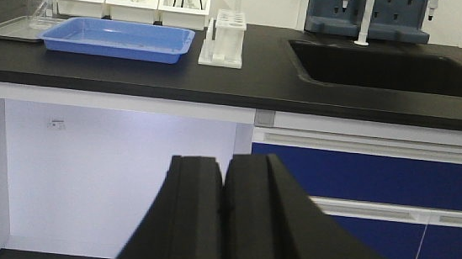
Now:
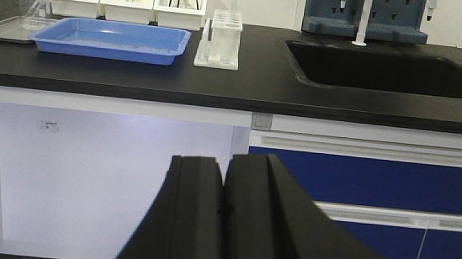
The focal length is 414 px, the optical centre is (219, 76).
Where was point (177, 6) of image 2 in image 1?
[181, 6]
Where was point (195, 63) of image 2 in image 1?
[200, 61]
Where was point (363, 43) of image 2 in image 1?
[366, 42]
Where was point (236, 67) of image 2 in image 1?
[239, 66]
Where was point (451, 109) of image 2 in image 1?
[451, 107]
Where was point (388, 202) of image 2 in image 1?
[389, 198]
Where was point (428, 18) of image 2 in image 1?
[430, 17]
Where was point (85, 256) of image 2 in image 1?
[90, 253]
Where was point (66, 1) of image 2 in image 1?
[73, 1]
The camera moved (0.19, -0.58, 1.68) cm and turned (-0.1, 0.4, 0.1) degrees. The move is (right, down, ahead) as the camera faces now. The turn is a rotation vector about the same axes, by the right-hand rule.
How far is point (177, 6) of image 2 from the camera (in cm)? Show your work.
Same point in image 1: (181, 6)
Lens distortion: small
With the camera's turn undone = (181, 6) rotated by (0.1, -0.4, -0.1) degrees = (178, 5)
Shift in x = 178 − 177 = 1 px, too small to triangulate
Depth by eye ≈ 128.8 cm
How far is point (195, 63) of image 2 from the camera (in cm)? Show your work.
Same point in image 1: (200, 61)
Lens distortion: small
With the camera's turn undone = (200, 61) rotated by (0.1, -0.4, -0.1) degrees = (197, 60)
Shift in y = 60 − 63 = -3 px, too small to triangulate
Depth by eye ≈ 92.0 cm
